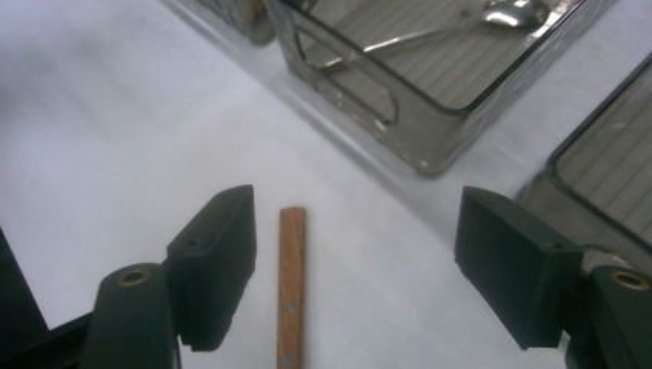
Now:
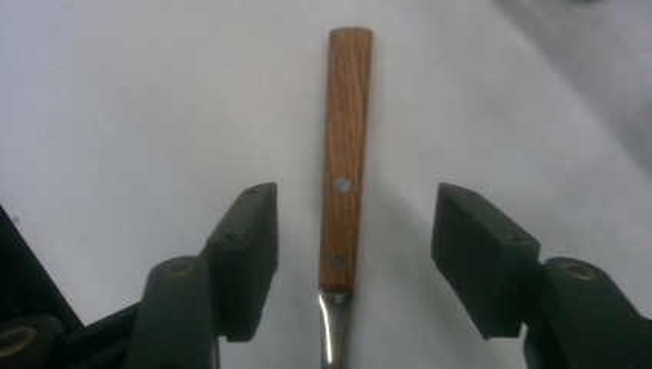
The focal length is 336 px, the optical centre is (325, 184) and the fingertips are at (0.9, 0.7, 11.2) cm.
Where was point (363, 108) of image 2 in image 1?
[301, 256]
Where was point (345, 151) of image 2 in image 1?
[290, 285]
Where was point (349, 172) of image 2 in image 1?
[293, 300]
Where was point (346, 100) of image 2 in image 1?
[290, 253]
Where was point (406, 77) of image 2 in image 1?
[329, 233]
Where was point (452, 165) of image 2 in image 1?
[363, 288]
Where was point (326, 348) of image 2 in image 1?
out of view
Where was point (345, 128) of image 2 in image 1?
[289, 270]
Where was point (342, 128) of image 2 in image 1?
[287, 270]
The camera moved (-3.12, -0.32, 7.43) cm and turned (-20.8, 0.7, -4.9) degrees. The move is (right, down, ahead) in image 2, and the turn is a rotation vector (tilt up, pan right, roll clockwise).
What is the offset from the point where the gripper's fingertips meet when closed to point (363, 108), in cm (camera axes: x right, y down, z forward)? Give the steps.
In image 1: (301, 256)
Lens distortion: small
Without the rotation = (301, 256) rotated by (20.8, -0.7, 4.9) degrees = (296, 130)
Parallax in x = 296 - 363 = -67 px
Pixels from centre = 296 - 325 = -29 px
Depth = (focal length * move right - pixels from centre * move ahead) / parallax = (336 * (-3.12) - (-29) * 7.43) / (-67) = (-1048.32 - (-215.47)) / (-67) = -832.85 / (-67) = 12.4 cm
Right of the camera = (x - centre x) * depth / focal length = (363 - 325) * 12.4 / 336 = 1.4 cm
Down from the camera = (y - centre y) * depth / focal length = (108 - 184) * 12.4 / 336 = -2.8 cm
From the fingertips = (right, down, depth) - fingertips = (1.4, -2.8, 12.4) - (0.9, 0.7, 11.2) = (0.5, -3.5, 1.2) cm
Is that point where the fingertips would close? no
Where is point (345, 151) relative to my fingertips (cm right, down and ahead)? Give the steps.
In image 1: (290, 285)
Lens distortion: small
Without the rotation = (290, 285) rotated by (20.8, -0.7, 4.9) degrees = (284, 157)
Parallax in x = 284 - 345 = -61 px
Pixels from centre = 284 - 325 = -41 px
Depth = (focal length * move right - pixels from centre * move ahead) / parallax = (336 * (-3.12) - (-41) * 7.43) / (-61) = (-1048.32 - (-304.63)) / (-61) = -743.69 / (-61) = 12.2 cm
Right of the camera = (x - centre x) * depth / focal length = (345 - 325) * 12.2 / 336 = 0.7 cm
Down from the camera = (y - centre y) * depth / focal length = (151 - 184) * 12.2 / 336 = -1.2 cm
From the fingertips = (right, down, depth) - fingertips = (0.7, -1.2, 12.2) - (0.9, 0.7, 11.2) = (-0.2, -1.9, 1.0) cm
Is that point where the fingertips would close? maybe
